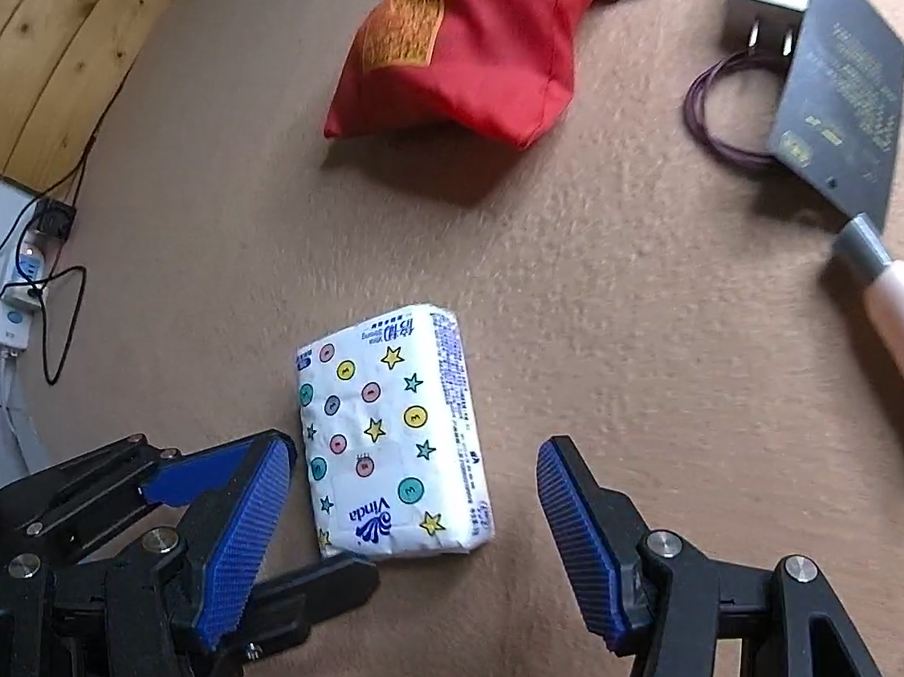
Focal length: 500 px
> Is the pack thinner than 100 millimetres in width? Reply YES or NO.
YES
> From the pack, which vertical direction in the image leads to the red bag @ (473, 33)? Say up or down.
up
